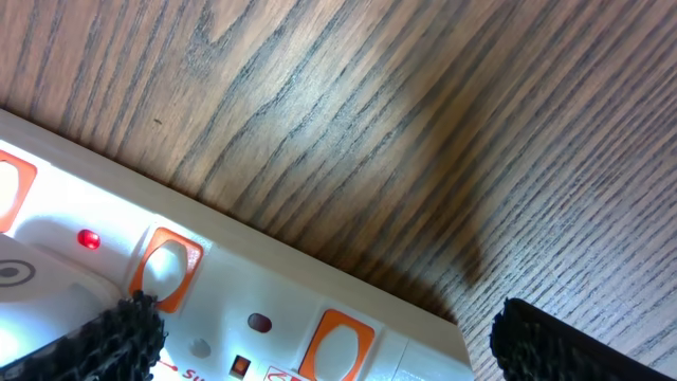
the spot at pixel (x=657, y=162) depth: 0.093 m.
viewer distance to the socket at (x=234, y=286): 0.097 m.
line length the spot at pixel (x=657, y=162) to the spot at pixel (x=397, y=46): 0.078 m.
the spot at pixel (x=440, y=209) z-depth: 0.105 m.
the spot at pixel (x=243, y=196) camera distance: 0.114 m.
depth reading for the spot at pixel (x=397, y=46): 0.095 m.
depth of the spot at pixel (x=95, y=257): 0.097 m.
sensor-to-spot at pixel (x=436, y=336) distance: 0.103 m.
